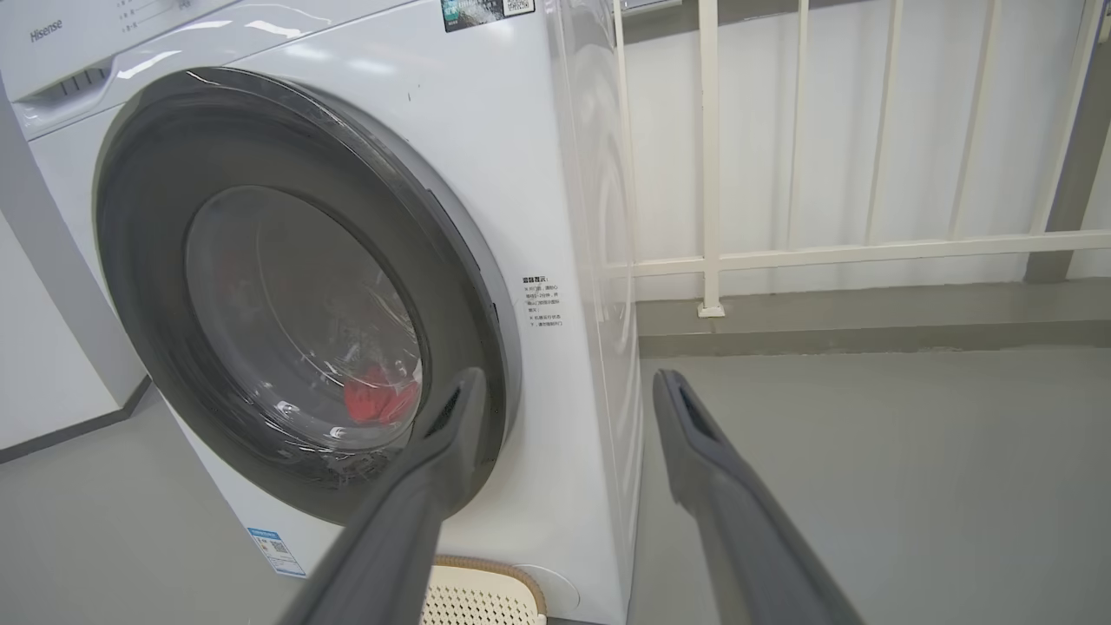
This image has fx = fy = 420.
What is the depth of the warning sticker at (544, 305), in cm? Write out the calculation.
Physical size ≈ 4.6 cm
Edges: (541, 275), (547, 327)
Size in pixels = √((547 - 541)² + (327 - 275)²) = 52 px
Distance = focal length × physical size / size in pixels = 420 × 4.6 / 52 = 37.2 cm
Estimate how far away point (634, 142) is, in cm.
124.3
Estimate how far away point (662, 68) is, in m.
1.16
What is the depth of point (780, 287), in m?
1.35
